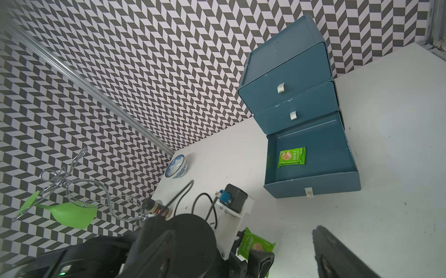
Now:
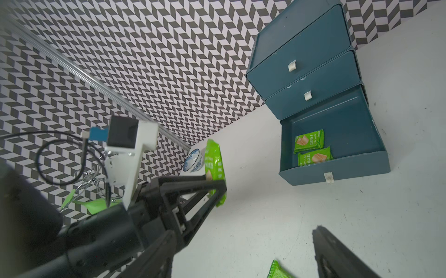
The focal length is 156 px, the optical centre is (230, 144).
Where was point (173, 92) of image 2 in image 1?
[161, 95]
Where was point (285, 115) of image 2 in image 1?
[271, 130]
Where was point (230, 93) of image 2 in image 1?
[219, 103]
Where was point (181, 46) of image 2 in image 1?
[174, 53]
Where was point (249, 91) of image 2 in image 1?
[238, 103]
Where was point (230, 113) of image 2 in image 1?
[218, 122]
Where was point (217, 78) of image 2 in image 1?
[207, 87]
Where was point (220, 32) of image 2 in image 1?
[214, 45]
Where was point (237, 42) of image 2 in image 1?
[230, 56]
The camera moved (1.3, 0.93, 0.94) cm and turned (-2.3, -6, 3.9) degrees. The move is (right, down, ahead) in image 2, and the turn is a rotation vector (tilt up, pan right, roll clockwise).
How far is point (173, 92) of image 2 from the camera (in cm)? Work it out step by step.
Match in image 1: (161, 95)
Lens distortion: small
With the camera's turn undone = (161, 95) rotated by (2.3, 6, -3.9) degrees = (176, 94)
Shift in x = 176 − 173 = 3 px, too small to triangulate
Depth ≈ 72.6 cm
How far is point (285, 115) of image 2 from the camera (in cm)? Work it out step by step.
Match in image 1: (271, 130)
Lens distortion: small
With the camera's turn undone = (271, 130) rotated by (2.3, 6, -3.9) degrees = (288, 120)
Shift in y = 120 − 115 = 5 px, too small to triangulate
Depth ≈ 41.0 cm
